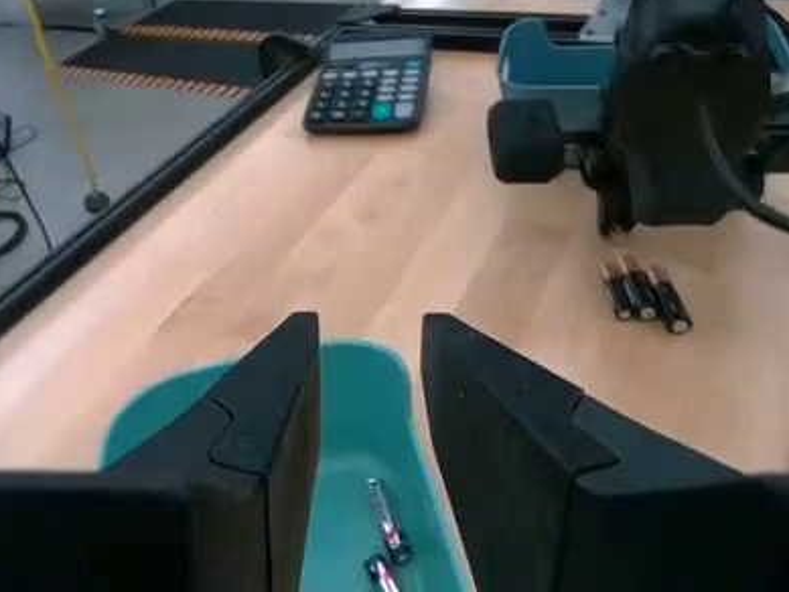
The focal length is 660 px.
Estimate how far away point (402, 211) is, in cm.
53.4
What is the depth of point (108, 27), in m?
3.97
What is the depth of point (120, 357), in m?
0.46
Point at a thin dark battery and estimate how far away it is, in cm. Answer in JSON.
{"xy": [676, 319], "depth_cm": 38.5}
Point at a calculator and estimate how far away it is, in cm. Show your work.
Location: (370, 92)
Edges: (315, 85), (426, 85)
Size in pixels = 426 - 315 = 111 px
Actual size: about 11.7 cm
Depth = focal length * actual size / size in pixels = 660 * 11.7 / 111 = 69.6 cm
